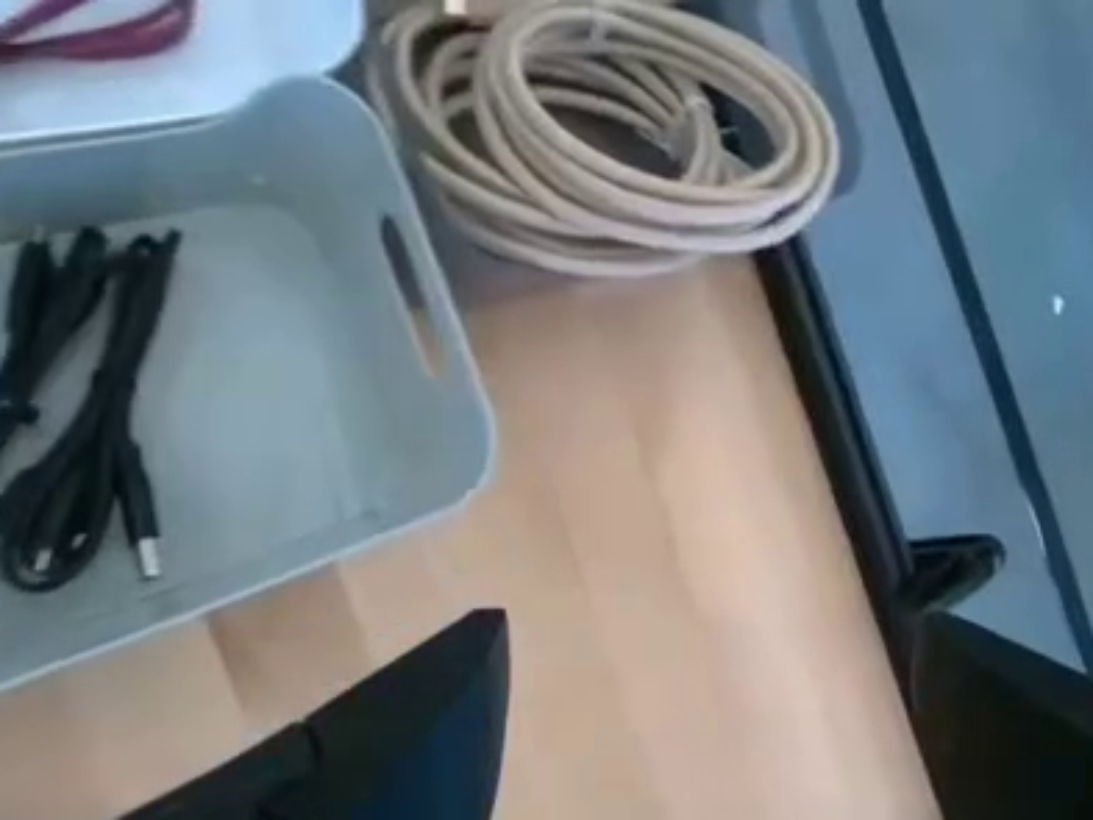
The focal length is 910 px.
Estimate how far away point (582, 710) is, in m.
0.38
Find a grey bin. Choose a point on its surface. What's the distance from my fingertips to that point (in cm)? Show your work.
Where the fingertips would meet: at (720, 653), depth ≈ 10.9 cm
Grey bin: at (315, 415), depth ≈ 33.5 cm
Forward = object depth - fingertip depth = 33.5 - 10.9 = 22.6 cm
Right of the fingertips ≈ -12.7 cm
Down from the fingertips ≈ -4.9 cm
Total distance = sqrt(forward^2 + right^2 + down^2) = sqrt(22.6^2 + (-12.7)^2 + (-4.9)^2) = 26.4 cm
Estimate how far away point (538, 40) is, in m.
0.35
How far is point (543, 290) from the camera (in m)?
0.39
